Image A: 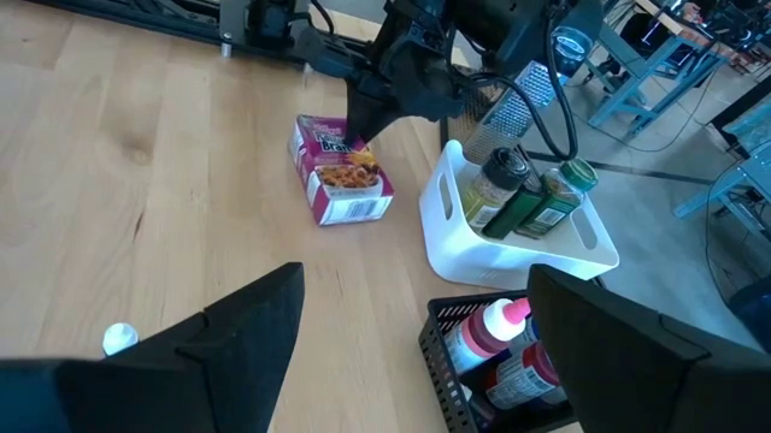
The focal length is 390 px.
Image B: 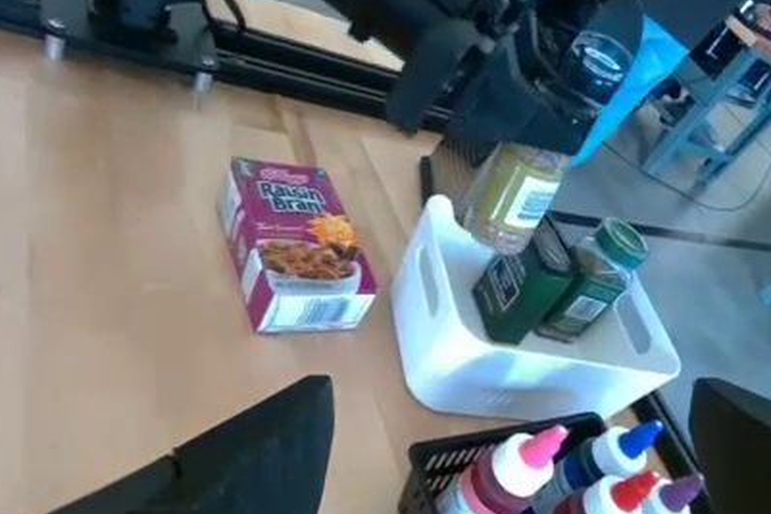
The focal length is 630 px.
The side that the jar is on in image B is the right.
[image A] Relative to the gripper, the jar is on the right.
